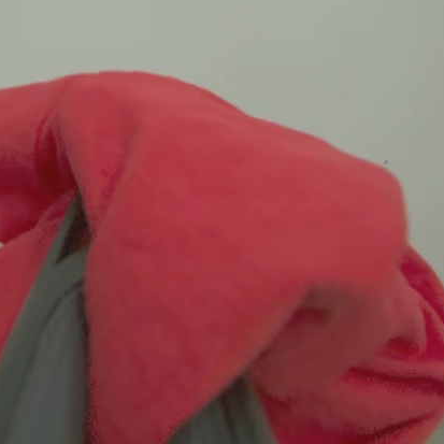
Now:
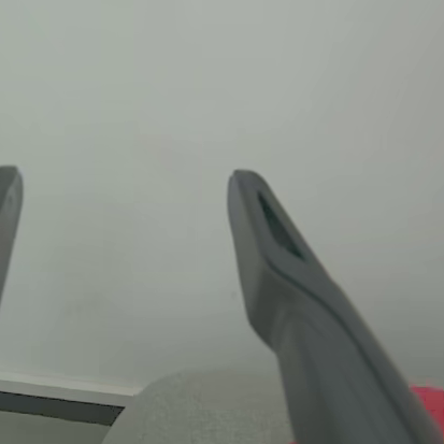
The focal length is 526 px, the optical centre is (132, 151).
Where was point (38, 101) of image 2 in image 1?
out of view
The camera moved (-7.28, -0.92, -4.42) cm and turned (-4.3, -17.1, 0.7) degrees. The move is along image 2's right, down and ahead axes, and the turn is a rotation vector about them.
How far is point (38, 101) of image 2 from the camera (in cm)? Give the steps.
In image 1: out of view, so can't triangulate
Estimated depth ~ 57.6 cm
